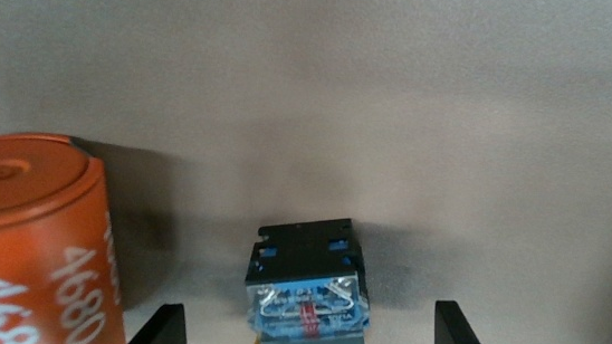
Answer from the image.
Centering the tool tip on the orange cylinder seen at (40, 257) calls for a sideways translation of 63 mm left.
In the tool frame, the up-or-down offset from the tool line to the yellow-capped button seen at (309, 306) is 19 mm up.
